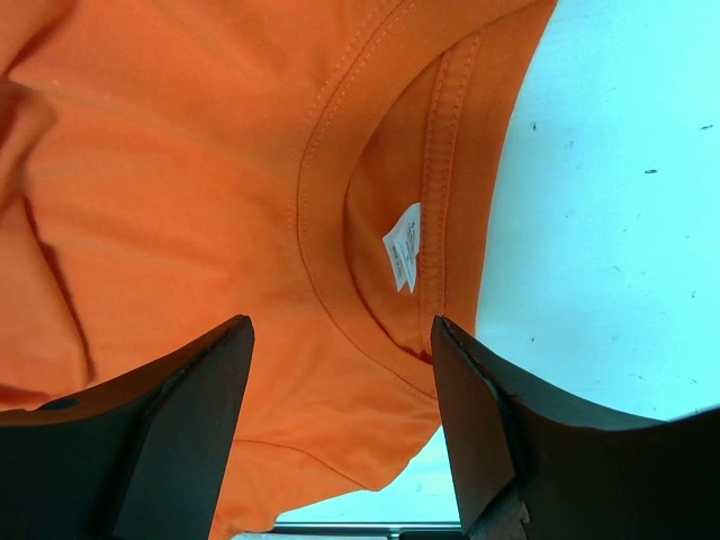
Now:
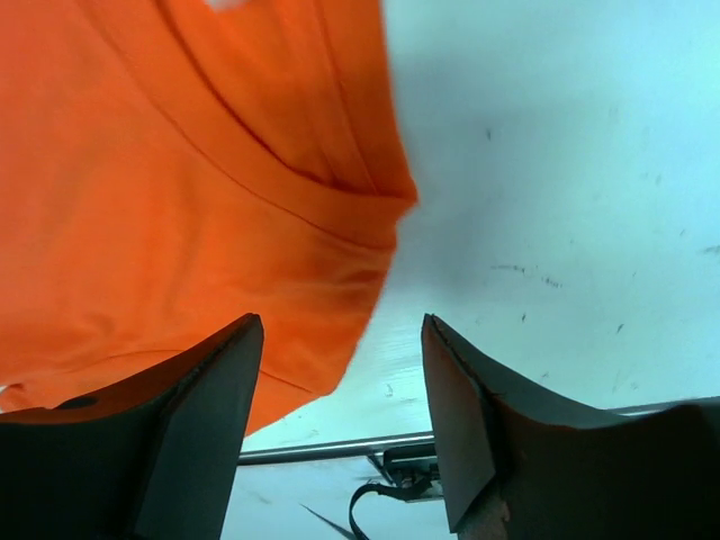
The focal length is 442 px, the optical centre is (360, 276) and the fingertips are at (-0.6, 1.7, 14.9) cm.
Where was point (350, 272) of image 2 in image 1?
[421, 413]
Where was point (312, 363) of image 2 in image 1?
[373, 468]
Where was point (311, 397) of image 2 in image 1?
[361, 490]
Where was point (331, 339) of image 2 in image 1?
[392, 452]
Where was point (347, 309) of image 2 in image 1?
[411, 434]
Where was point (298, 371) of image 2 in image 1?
[361, 471]
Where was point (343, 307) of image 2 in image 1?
[409, 432]
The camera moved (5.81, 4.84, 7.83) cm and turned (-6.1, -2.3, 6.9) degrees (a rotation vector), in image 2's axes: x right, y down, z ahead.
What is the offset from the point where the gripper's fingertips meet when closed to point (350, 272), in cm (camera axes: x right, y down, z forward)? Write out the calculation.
In image 1: (421, 413)
Lens distortion: small
With the camera's turn undone = (421, 413) rotated by (6.1, 2.3, -6.9) degrees = (450, 355)
Disparity in x = 450 - 350 = 100 px
Pixels from centre = 450 - 360 = 90 px
Depth = (focal length × move right - pixels from centre × move ahead) / disparity = (442 × 5.81 - 90 × 7.83) / 100 = (2568.02 - 704.7) / 100 = 1863.32 / 100 = 18.6 cm
Right of the camera = (x - centre x) × depth / focal length = (350 - 360) × 18.6 / 442 = -0.4 cm
Down from the camera = (y - centre y) × depth / focal length = (272 - 276) × 18.6 / 442 = -0.2 cm
Offset = (right, down, depth) - fingertips = (-0.4, -0.2, 18.6) - (-0.6, 1.7, 14.9) = (0.2, -1.9, 3.7) cm
Between the fingers? no
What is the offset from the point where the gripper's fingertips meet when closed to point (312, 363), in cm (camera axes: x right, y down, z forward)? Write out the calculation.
In image 1: (373, 468)
Lens distortion: small
With the camera's turn undone = (373, 468) rotated by (6.1, 2.3, -6.9) degrees = (409, 411)
Disparity in x = 409 - 312 = 97 px
Pixels from centre = 409 - 360 = 49 px
Depth = (focal length × move right - pixels from centre × move ahead) / disparity = (442 × 5.81 - 49 × 7.83) / 97 = (2568.02 - 383.67) / 97 = 2184.35 / 97 = 22.5 cm
Right of the camera = (x - centre x) × depth / focal length = (312 - 360) × 22.5 / 442 = -2.4 cm
Down from the camera = (y - centre y) × depth / focal length = (363 - 276) × 22.5 / 442 = 4.4 cm
Offset = (right, down, depth) - fingertips = (-2.4, 4.4, 22.5) - (-0.6, 1.7, 14.9) = (-1.8, 2.7, 7.6) cm
Between the fingers? no
